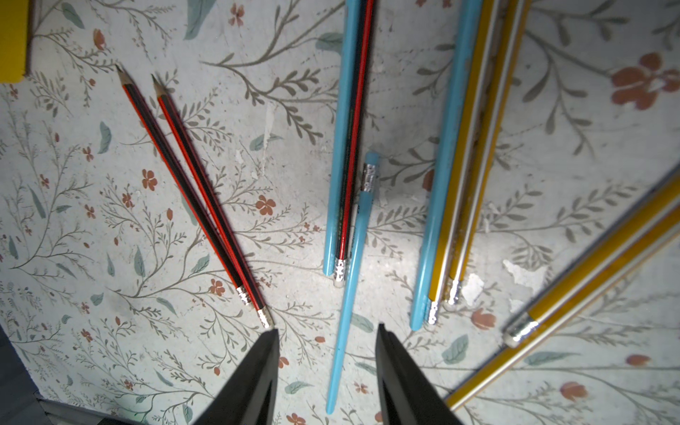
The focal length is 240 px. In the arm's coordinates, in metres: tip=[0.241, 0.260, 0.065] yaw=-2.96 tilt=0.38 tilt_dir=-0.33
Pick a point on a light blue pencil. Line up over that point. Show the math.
Light blue pencil: pixel (334, 226)
Where the gripper would land: (361, 270)
Error right in the image ≈ -0.017 m
Error up in the image ≈ 0.025 m
Image right, in the arm's axes = (cos(yaw), sin(yaw)) = (cos(-2.96), sin(-2.96)) = (-0.984, -0.181)
Image up, in the arm's axes = (-sin(yaw), cos(yaw)) = (0.181, -0.984)
Move = error right * image right + error up * image up = -0.017 * (-0.984, -0.181) + 0.025 * (0.181, -0.984) = (0.021, -0.022) m
Target = tip + move = (0.241, 0.260) + (0.021, -0.022) = (0.262, 0.238) m
Length of the move = sqrt(0.021^2 + (-0.022)^2) = 0.030 m
Lined up before moving (within 0.02 m)? 0.030 >= 0.02, so no
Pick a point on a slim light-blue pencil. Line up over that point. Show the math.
Slim light-blue pencil: pixel (466, 18)
Where the gripper would land: (361, 270)
Error right in the image ≈ 0.039 m
Error up in the image ≈ 0.118 m
Image right, in the arm's axes = (cos(yaw), sin(yaw)) = (cos(-2.96), sin(-2.96)) = (-0.984, -0.181)
Image up, in the arm's axes = (-sin(yaw), cos(yaw)) = (0.181, -0.984)
Move = error right * image right + error up * image up = 0.039 * (-0.984, -0.181) + 0.118 * (0.181, -0.984) = (-0.017, -0.123) m
Target = tip + move = (0.241, 0.260) + (-0.017, -0.123) = (0.224, 0.137) m
Length of the move = sqrt((-0.017)^2 + (-0.123)^2) = 0.124 m
Lined up before moving (within 0.02 m)? 0.124 >= 0.02, so no
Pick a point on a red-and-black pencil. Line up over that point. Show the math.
Red-and-black pencil: pixel (166, 103)
Where the gripper would land: (361, 270)
Error right in the image ≈ -0.132 m
Error up in the image ≈ 0.091 m
Image right, in the arm's axes = (cos(yaw), sin(yaw)) = (cos(-2.96), sin(-2.96)) = (-0.984, -0.181)
Image up, in the arm's axes = (-sin(yaw), cos(yaw)) = (0.181, -0.984)
Move = error right * image right + error up * image up = -0.132 * (-0.984, -0.181) + 0.091 * (0.181, -0.984) = (0.146, -0.066) m
Target = tip + move = (0.241, 0.260) + (0.146, -0.066) = (0.387, 0.194) m
Length of the move = sqrt(0.146^2 + (-0.066)^2) = 0.160 m
Lined up before moving (within 0.02 m)? 0.160 >= 0.02, so no
